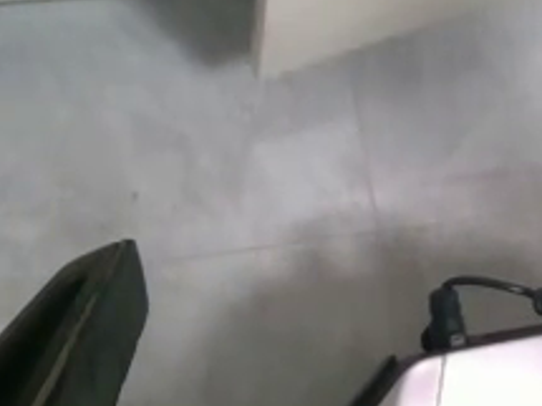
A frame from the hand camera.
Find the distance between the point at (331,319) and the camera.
It's about 32.6 inches away.
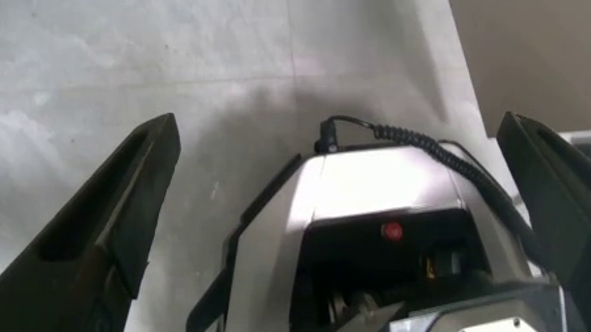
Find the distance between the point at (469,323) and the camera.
It's about 16.5 inches away.
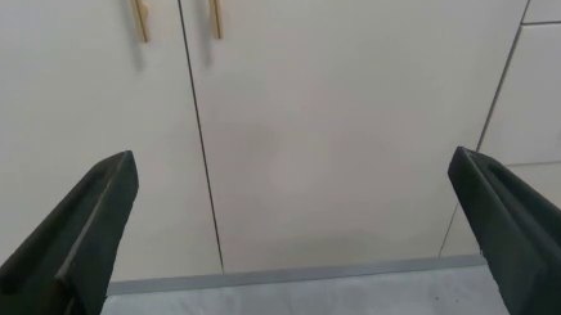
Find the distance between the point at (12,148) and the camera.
It's about 21.6 inches away.
